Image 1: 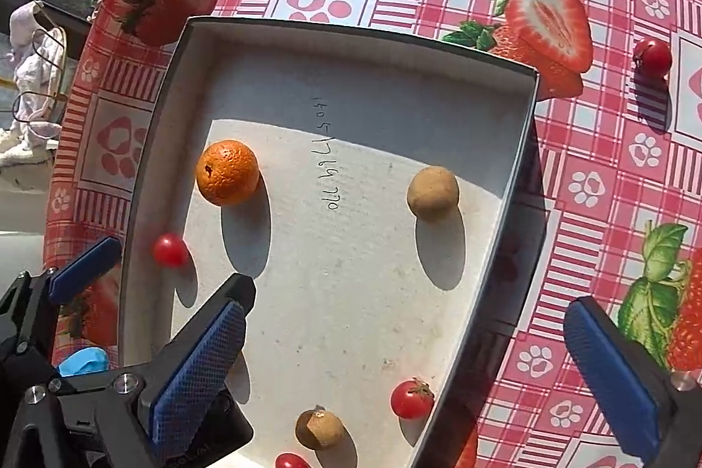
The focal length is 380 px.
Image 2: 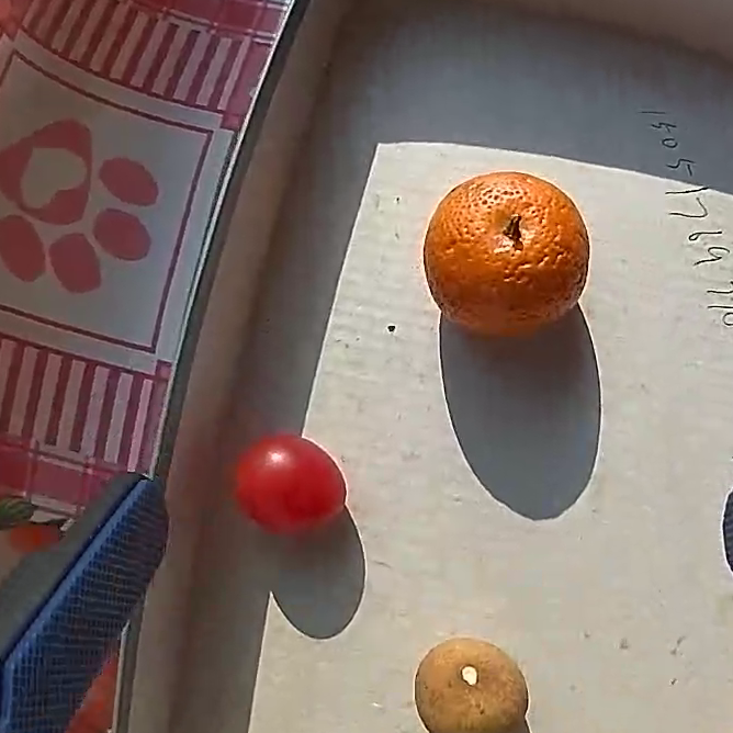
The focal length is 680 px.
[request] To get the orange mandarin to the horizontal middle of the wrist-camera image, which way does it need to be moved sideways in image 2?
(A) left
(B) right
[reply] (A) left
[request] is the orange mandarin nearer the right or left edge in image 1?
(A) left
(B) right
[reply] (A) left
